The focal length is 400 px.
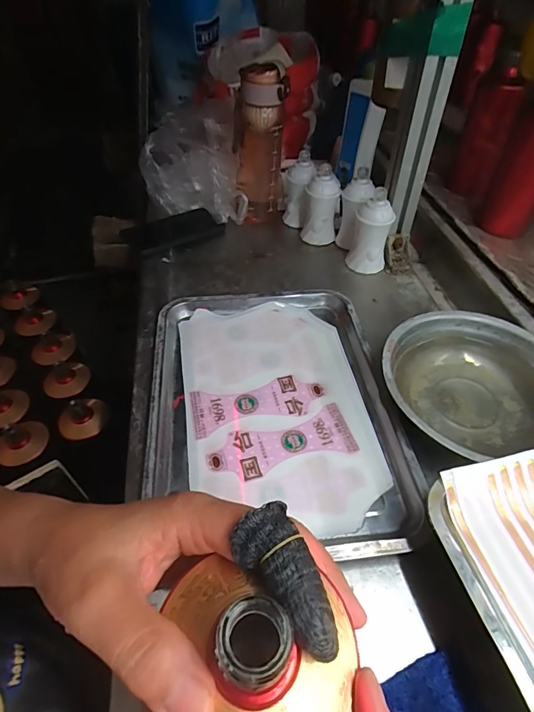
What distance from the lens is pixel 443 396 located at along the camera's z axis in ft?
1.483

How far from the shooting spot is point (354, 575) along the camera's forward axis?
32.7 centimetres

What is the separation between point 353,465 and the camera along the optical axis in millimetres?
397

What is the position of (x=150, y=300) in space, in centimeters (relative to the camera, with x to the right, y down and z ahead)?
(-16.5, -7.9, 56.8)

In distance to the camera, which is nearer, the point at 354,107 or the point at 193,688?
the point at 193,688

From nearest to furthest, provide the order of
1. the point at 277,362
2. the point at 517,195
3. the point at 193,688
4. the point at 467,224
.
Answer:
the point at 193,688 < the point at 277,362 < the point at 517,195 < the point at 467,224

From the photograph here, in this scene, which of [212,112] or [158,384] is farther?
[212,112]

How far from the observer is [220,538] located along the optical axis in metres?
0.169

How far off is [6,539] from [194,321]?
14.31 inches

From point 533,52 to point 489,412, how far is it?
133.8 centimetres

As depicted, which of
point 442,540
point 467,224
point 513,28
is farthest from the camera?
point 513,28

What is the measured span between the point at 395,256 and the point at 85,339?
3.891 feet

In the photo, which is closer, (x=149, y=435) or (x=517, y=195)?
(x=149, y=435)

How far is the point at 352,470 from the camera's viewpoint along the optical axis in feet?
1.289

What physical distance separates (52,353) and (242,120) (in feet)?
1.753

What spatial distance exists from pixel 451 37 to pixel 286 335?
15.26 inches

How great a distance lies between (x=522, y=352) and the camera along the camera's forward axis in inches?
17.81

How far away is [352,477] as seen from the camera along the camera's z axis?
0.388 m

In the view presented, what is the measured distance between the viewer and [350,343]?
522 millimetres

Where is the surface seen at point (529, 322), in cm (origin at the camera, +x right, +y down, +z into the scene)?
(32.4, -4.1, 49.3)

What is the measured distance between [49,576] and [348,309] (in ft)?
1.460

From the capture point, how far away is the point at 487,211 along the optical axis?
0.641m

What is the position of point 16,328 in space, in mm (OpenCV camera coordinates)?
(-514, -57, 823)
